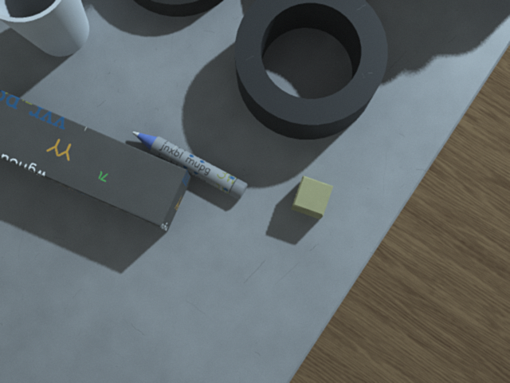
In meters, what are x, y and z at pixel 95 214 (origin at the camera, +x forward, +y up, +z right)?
(0.521, -0.018, -0.128)

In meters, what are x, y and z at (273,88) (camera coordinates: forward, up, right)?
(0.487, 0.077, 0.014)

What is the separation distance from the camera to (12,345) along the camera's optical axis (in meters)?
0.506

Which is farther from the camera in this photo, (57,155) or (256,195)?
(256,195)

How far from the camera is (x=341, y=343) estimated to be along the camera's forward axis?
1.343 m

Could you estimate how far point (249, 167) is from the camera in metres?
0.527

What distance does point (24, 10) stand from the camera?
0.521 meters

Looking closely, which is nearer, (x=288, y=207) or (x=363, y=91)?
(x=363, y=91)

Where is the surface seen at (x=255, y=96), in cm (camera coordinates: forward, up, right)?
(48.6, 7.0, 0.0)

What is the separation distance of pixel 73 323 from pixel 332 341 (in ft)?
2.990

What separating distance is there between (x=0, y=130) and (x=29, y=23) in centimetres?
8.9

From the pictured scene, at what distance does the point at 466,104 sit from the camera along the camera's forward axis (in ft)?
1.753

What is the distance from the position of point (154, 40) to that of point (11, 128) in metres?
0.137

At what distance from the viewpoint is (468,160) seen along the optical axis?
1.401m

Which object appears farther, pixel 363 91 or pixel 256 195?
pixel 256 195

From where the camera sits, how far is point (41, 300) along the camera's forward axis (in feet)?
1.677

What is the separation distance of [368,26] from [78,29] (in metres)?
0.226

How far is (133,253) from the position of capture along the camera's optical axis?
1.695ft

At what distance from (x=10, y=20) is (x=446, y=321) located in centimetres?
113.1

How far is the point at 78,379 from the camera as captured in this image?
50.2 cm

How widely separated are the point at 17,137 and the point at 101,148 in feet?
0.212
